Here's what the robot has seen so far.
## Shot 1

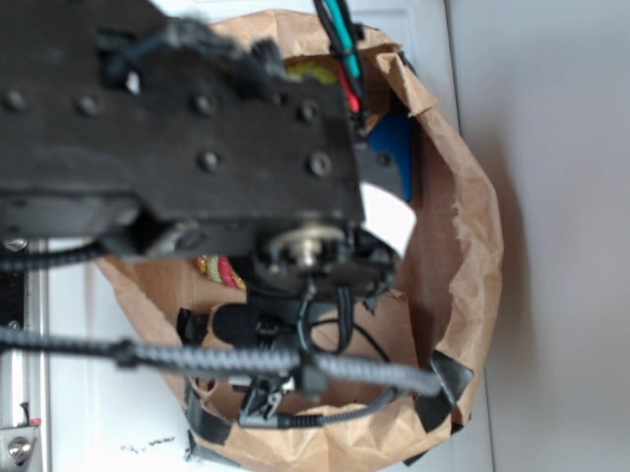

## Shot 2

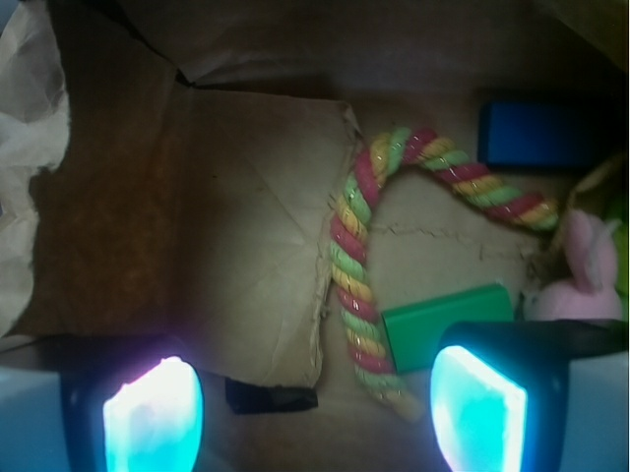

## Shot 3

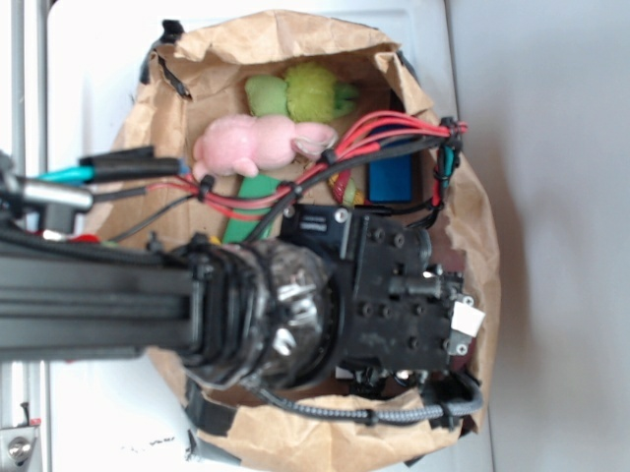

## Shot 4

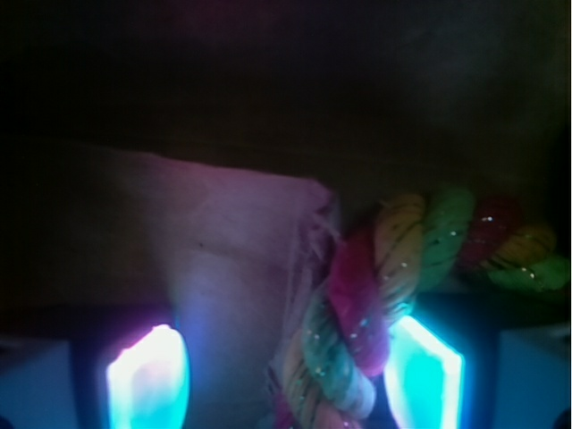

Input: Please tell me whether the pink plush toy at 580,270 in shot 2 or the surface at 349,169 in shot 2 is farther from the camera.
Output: The surface at 349,169 in shot 2
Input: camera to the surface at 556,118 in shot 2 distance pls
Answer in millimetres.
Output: Approx. 149 millimetres
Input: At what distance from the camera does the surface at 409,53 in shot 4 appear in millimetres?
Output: Approx. 55 millimetres
